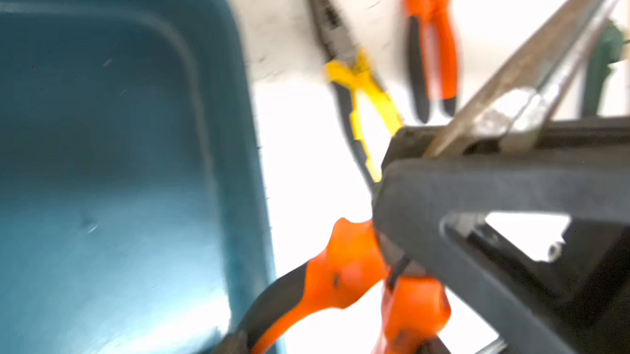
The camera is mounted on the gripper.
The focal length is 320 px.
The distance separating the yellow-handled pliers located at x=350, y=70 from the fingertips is 183 mm.
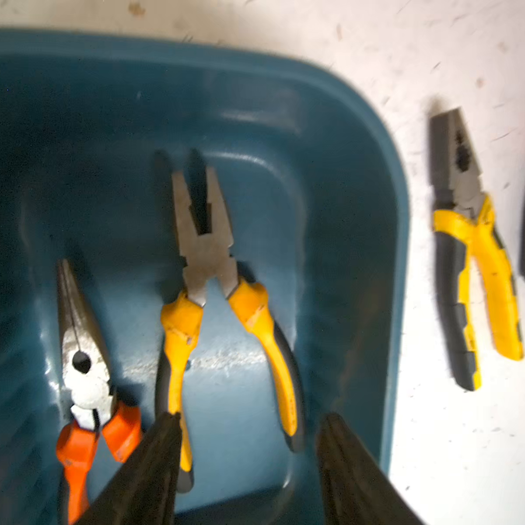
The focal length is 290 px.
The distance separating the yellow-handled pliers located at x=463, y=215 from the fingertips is 168 mm.
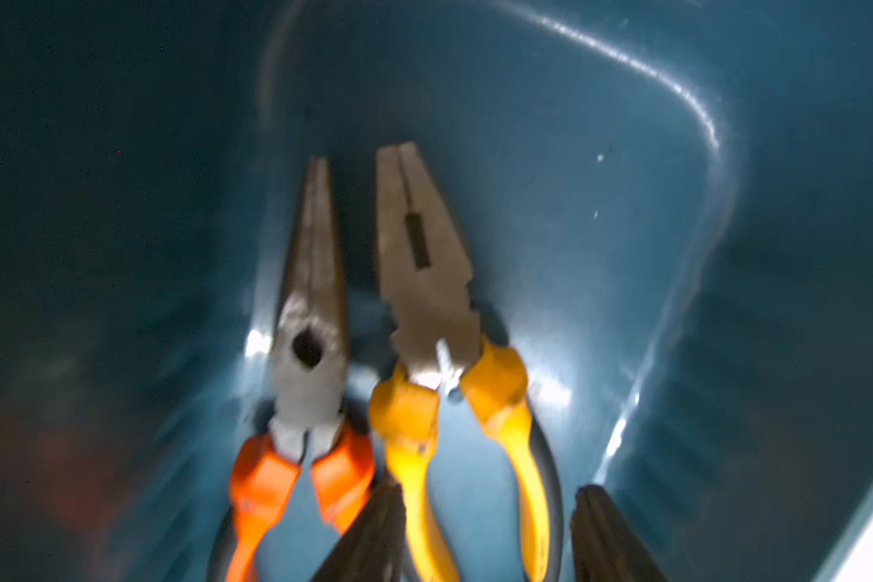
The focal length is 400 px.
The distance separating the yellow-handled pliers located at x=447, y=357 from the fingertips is 36 mm.
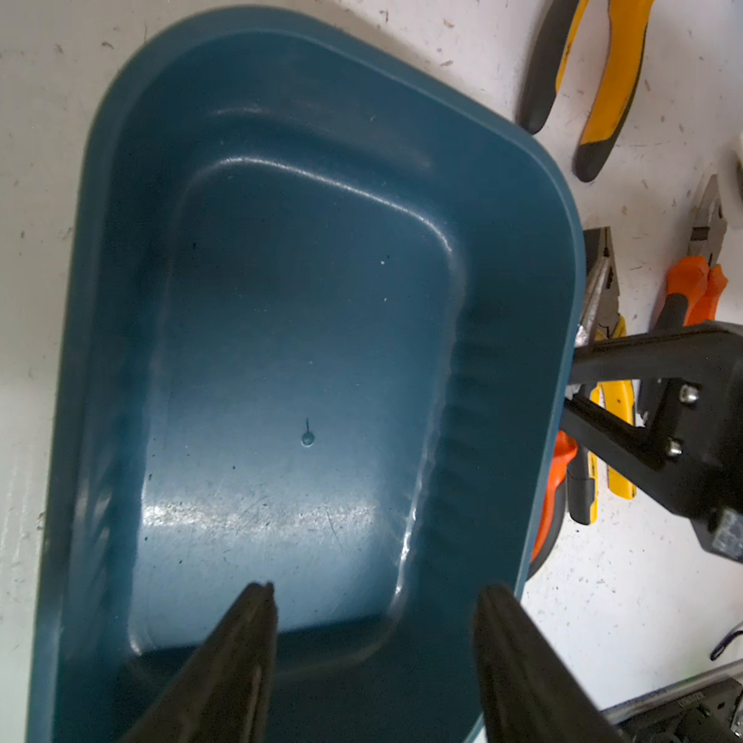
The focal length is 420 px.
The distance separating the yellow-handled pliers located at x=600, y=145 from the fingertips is 250 mm.
